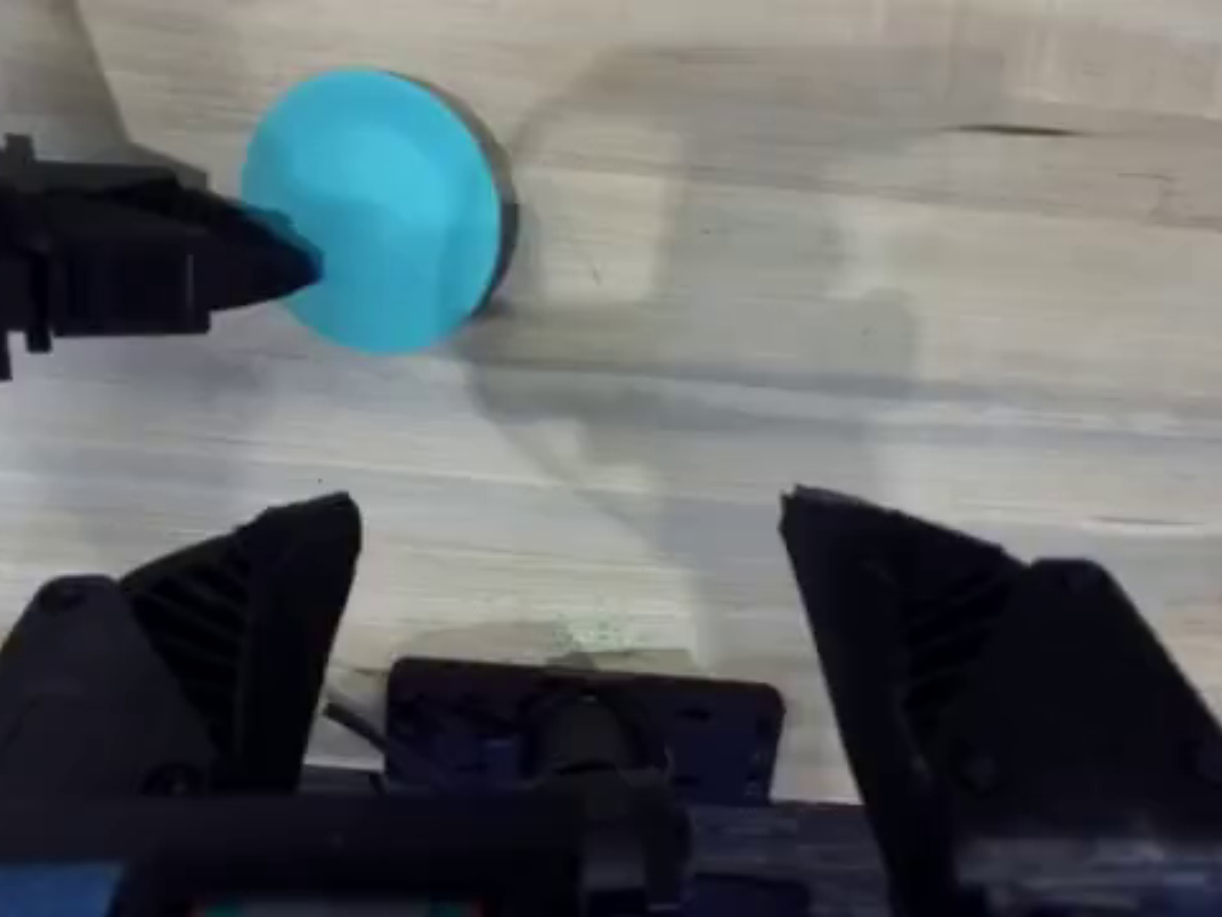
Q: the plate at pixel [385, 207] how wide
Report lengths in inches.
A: 3.6 in, roughly.
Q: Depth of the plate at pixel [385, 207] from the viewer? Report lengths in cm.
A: Estimated at 39.2 cm.
